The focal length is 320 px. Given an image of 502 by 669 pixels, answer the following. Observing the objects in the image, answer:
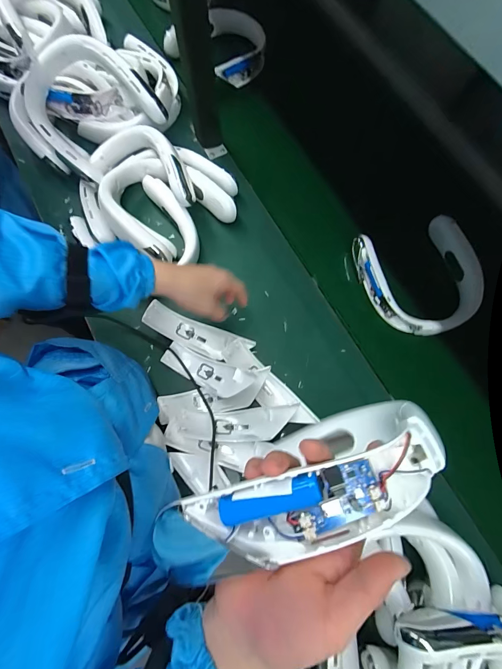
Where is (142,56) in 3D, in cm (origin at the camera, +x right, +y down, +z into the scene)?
(-22.4, -57.1, 65.8)

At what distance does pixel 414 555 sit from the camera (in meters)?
0.452

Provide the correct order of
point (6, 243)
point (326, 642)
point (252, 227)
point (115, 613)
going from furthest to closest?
point (252, 227)
point (6, 243)
point (115, 613)
point (326, 642)

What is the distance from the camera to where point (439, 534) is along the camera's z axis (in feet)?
1.195

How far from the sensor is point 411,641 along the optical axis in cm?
30.6

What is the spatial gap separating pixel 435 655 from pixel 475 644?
4.1 centimetres

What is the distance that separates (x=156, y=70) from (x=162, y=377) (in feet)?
2.020

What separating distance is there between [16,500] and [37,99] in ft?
2.151

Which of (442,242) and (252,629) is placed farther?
(442,242)

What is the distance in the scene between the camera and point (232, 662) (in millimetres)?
190

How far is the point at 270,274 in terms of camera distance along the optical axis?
583 mm

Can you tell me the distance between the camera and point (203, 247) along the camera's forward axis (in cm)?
61.2

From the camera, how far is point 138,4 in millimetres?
841

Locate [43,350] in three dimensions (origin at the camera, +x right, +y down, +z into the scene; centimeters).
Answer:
(-26.2, 2.1, 40.4)

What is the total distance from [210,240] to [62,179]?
0.341m

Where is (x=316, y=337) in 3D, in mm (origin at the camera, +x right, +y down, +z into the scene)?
(114, 5, 557)

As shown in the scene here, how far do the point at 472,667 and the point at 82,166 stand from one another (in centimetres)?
88.2

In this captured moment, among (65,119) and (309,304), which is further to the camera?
(65,119)

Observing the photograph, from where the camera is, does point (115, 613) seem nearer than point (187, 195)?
Yes

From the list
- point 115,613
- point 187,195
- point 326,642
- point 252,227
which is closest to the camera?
point 326,642

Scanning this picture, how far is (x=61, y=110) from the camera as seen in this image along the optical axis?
0.612m

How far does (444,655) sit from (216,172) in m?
0.710

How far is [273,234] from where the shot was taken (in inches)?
23.34
